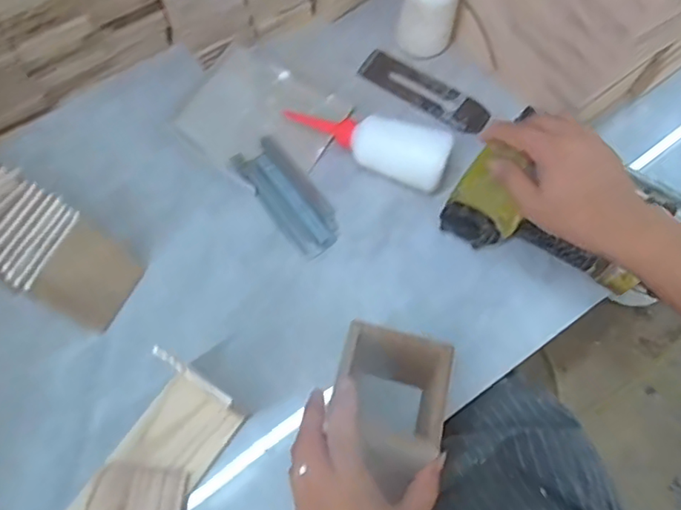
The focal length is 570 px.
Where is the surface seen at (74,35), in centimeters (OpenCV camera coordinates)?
(-26.0, -21.5, 55.5)

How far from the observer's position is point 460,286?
1.873 feet

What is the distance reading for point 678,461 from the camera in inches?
45.86

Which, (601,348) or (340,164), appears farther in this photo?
(601,348)

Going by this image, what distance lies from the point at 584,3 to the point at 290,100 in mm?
301

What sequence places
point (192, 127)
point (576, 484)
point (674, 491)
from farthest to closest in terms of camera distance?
point (674, 491) → point (192, 127) → point (576, 484)

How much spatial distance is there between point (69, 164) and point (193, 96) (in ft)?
0.48

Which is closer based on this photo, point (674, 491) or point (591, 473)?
point (591, 473)

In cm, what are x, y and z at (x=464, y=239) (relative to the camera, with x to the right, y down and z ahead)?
(12.5, -1.5, 57.6)

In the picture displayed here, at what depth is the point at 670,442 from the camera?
117.9 centimetres

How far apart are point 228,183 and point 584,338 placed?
38.15 inches

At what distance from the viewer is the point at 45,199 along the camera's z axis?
1.570 ft

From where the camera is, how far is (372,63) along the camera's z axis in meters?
0.66

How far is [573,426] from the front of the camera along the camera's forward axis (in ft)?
1.69

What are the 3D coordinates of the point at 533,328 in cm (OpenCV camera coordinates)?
(19.2, 7.3, 56.4)

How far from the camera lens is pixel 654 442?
46.64 inches

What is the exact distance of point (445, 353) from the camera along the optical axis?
18.10 inches

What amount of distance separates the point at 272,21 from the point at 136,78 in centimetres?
16.4

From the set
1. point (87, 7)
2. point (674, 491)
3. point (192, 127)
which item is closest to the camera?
point (87, 7)

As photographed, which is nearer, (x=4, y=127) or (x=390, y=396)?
(x=390, y=396)

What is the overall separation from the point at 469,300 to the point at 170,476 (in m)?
0.32

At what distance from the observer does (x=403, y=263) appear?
56.9cm

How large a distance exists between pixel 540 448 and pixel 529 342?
0.357 feet
